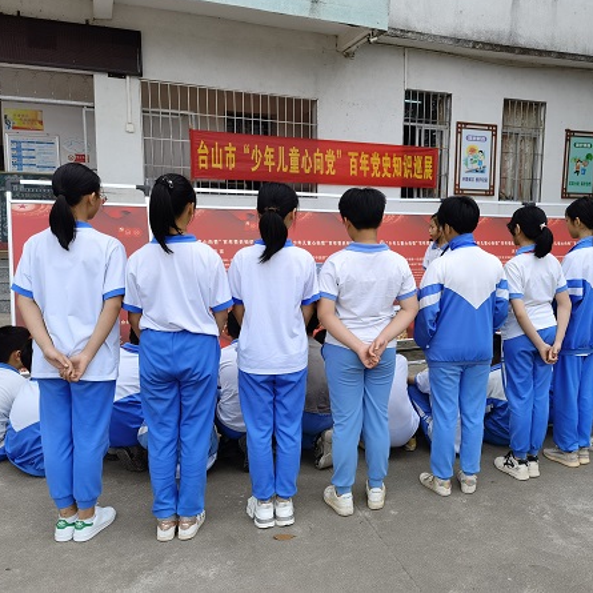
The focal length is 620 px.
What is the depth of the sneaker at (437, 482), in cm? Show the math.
Edges: (419, 479), (451, 489)
Actual size across the view ≈ 17.9 cm
Size in pixels = √((451 - 419)² + (489 - 479)²) = 34 px
Depth = focal length × actual size / size in pixels = 620 × 17.9 / 34 = 326.4 cm
